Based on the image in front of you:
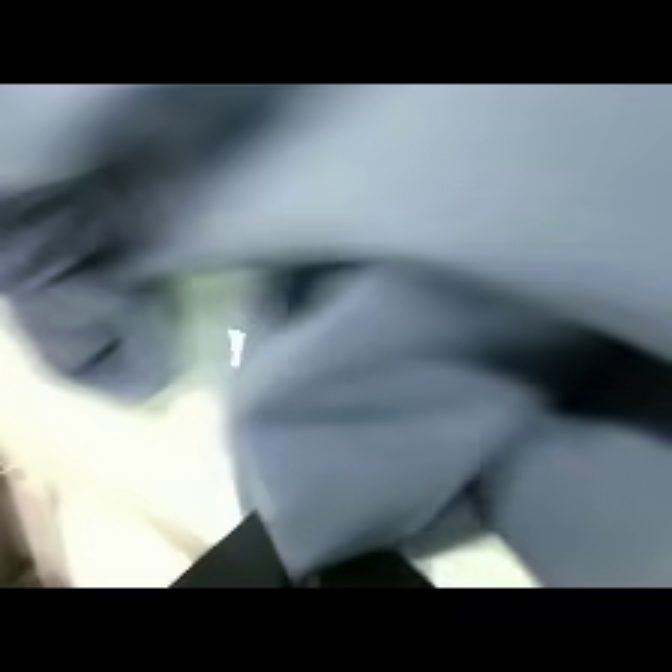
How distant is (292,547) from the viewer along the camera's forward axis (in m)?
0.150

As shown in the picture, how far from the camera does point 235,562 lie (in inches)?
5.57

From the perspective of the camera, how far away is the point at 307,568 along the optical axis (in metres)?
0.149
